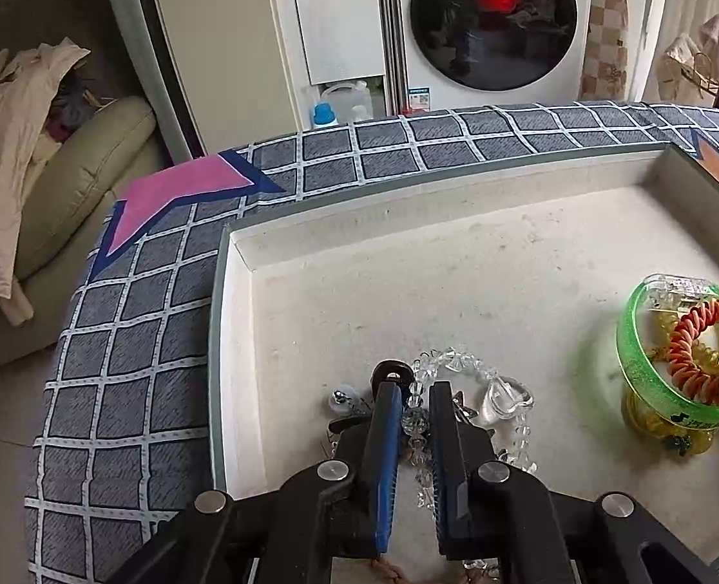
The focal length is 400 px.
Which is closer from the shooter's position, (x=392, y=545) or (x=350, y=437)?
(x=350, y=437)

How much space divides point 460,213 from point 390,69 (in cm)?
88.6

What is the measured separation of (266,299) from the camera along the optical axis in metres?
0.205

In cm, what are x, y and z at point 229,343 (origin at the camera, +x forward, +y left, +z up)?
(16.4, 5.6, -2.2)

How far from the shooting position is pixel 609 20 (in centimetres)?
86.0

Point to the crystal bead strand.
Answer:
(451, 366)

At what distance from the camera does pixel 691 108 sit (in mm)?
286

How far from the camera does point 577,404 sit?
0.139m

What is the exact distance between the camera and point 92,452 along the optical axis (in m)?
0.165

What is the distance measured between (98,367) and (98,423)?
0.123ft

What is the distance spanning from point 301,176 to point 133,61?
81.8cm

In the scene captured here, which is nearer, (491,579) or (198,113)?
(491,579)

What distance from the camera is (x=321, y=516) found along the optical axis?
66 mm

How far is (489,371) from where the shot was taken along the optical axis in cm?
15.6

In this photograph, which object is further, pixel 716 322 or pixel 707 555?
pixel 716 322

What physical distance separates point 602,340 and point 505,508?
0.405 ft

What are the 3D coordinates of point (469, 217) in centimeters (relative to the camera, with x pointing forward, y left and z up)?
(21.7, -6.2, 4.3)

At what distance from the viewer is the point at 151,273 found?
0.245 m
